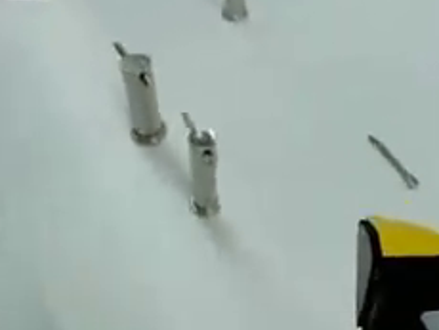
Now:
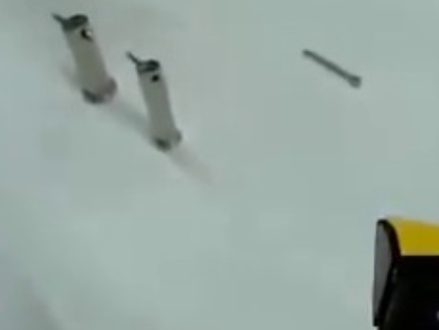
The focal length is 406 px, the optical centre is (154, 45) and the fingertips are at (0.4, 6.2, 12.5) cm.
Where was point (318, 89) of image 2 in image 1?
[372, 185]
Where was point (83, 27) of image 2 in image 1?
[142, 70]
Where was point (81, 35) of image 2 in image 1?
[139, 78]
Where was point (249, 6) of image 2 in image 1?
[321, 72]
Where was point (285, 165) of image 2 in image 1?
[317, 264]
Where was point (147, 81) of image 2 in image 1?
[199, 153]
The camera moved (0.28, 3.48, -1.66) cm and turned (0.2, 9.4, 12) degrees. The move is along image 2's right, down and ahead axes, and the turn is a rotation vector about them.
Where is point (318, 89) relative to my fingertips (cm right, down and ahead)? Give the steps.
In image 1: (372, 185)
Lens distortion: too large to triangulate
Depth ≈ 26.3 cm
Right of the camera ≈ 11.3 cm
Down from the camera ≈ 3.0 cm
From the fingertips = (right, down, depth) - fingertips = (11.3, 3.0, 26.3) - (0.4, 6.2, 12.5) = (10.9, -3.2, 13.8) cm
Between the fingers? no
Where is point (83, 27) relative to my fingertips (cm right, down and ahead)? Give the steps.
In image 1: (142, 70)
Lens distortion: small
Without the rotation = (142, 70) rotated by (-0.2, -9.4, -12) degrees = (81, 81)
Shift in y = 81 - 27 = 54 px
Pixels from centre = 81 - 45 = 36 px
Depth = (focal length · move down - pixels from centre · move ahead) / shift = (406 · 3.48 - 36 · (-1.66)) / 54 = (1412.88 - (-59.76)) / 54 = 1472.64 / 54 = 27.3 cm
Right of the camera = (x - centre x) · depth / focal length = (83 - 154) · 27.3 / 406 = -4.8 cm
Down from the camera = (y - centre y) · depth / focal length = (27 - 45) · 27.3 / 406 = -1.2 cm
From the fingertips = (right, down, depth) - fingertips = (-4.8, -1.2, 27.3) - (0.4, 6.2, 12.5) = (-5.2, -7.4, 14.8) cm
Between the fingers? no
